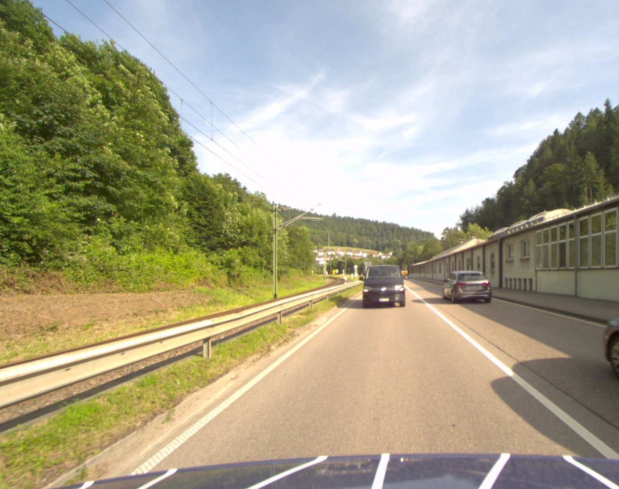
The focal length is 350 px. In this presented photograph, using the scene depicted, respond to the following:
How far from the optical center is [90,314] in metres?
16.0

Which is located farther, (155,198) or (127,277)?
(155,198)

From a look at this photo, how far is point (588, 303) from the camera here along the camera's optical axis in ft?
37.9

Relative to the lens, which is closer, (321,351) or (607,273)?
(321,351)

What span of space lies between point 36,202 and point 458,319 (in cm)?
1714

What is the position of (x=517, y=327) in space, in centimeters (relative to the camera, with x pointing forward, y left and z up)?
(843, -561, -220)

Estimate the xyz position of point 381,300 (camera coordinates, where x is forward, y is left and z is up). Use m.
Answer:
(14.62, -3.12, -2.36)

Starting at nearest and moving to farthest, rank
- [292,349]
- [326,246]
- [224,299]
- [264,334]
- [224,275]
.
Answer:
[292,349] → [264,334] → [224,299] → [224,275] → [326,246]

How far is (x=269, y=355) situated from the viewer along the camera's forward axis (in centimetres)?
742

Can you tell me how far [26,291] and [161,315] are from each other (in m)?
4.79

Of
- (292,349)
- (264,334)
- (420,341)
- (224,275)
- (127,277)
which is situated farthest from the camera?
(224,275)

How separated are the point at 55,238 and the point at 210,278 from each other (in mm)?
13776

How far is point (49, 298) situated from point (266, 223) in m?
32.7

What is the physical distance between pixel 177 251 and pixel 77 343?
85.3 ft

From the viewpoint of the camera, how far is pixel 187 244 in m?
42.7

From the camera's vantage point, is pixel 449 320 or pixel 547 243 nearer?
pixel 449 320

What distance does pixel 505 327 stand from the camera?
28.2 ft

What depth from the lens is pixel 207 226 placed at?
47.4 meters

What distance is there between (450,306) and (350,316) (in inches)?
181

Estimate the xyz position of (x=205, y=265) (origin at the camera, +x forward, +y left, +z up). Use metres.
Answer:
(33.13, 8.42, -1.96)

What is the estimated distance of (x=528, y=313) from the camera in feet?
35.4

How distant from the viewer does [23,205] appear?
16.7m

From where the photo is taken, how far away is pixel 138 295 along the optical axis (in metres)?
22.5
